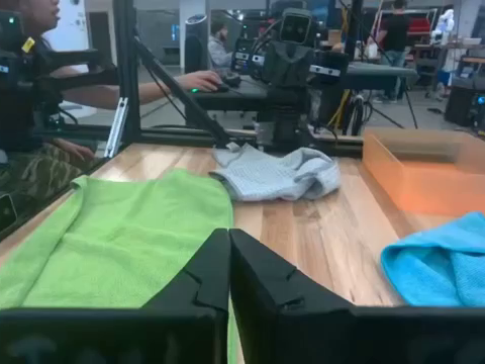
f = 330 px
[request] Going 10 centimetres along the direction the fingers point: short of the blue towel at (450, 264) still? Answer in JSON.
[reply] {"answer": true}
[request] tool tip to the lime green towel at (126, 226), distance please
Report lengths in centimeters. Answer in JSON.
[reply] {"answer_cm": 34.6}
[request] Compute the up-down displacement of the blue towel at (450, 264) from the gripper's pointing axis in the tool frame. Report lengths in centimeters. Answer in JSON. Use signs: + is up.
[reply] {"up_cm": -14.7}
